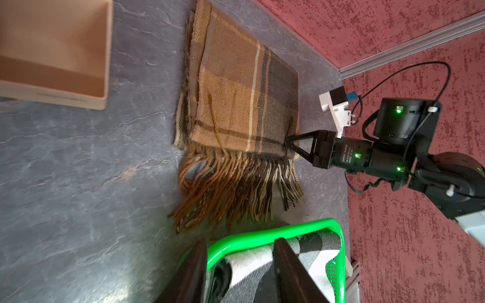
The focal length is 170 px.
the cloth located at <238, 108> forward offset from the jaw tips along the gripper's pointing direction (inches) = 9
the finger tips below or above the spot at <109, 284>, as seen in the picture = above
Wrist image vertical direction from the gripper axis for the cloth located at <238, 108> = up
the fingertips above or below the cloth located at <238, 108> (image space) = below
